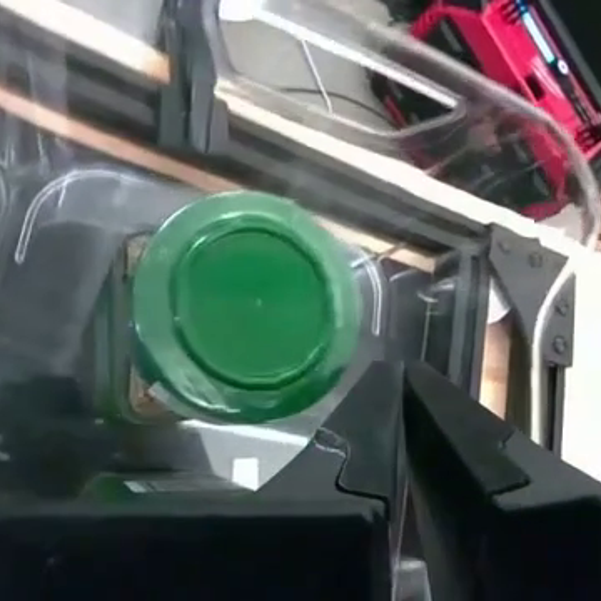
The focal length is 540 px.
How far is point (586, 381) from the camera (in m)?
0.30
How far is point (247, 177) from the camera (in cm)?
22.5
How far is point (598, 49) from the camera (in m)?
1.24
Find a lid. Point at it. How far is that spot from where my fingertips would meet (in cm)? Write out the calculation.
Where the fingertips would meet: at (410, 389), depth ≈ 10.9 cm
Lid: at (247, 294), depth ≈ 10.3 cm
Ahead = object depth − fingertip depth = 10.3 − 10.9 = -0.6 cm
Right of the fingertips ≈ -3.1 cm
Down from the fingertips ≈ -1.9 cm
Total distance = √(ahead² + right² + down²) = √((-0.6)² + (-3.1)² + (-1.9)²) = 3.7 cm
